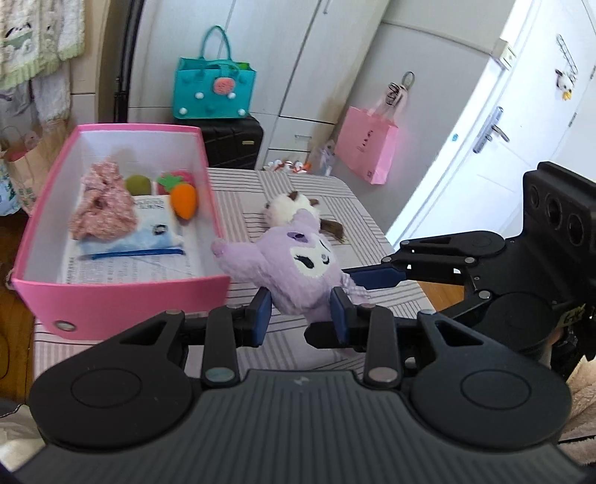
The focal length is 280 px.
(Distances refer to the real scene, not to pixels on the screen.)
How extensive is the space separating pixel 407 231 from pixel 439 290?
0.652 m

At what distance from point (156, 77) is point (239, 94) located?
1.186 feet

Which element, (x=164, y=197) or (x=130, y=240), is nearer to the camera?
(x=130, y=240)

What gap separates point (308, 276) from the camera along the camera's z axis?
157 millimetres

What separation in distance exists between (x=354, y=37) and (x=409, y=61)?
30.1 cm

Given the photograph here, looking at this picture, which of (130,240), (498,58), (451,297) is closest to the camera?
(130,240)

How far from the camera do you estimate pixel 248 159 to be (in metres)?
1.102

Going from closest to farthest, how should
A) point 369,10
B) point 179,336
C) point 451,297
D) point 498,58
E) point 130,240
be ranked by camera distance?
point 179,336 < point 130,240 < point 498,58 < point 369,10 < point 451,297

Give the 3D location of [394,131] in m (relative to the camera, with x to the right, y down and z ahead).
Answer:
(0.371, -0.383, 1.001)

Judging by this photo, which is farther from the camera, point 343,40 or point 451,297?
point 451,297

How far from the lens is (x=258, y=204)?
1.604ft

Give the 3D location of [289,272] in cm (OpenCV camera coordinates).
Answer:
(-0.6, 2.4, 15.5)

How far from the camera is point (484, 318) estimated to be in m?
0.118

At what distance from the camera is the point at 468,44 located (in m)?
0.692

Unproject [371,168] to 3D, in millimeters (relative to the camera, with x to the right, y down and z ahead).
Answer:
(295, -251, 1104)

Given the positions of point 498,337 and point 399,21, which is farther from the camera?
point 399,21

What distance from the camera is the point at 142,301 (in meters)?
0.202

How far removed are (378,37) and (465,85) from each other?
0.617 meters

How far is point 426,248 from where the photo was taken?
0.659 feet

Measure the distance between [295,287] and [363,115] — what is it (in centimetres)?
115.4

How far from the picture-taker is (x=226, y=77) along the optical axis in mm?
841

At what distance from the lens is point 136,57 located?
77.1 centimetres

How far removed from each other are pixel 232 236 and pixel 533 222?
377 millimetres
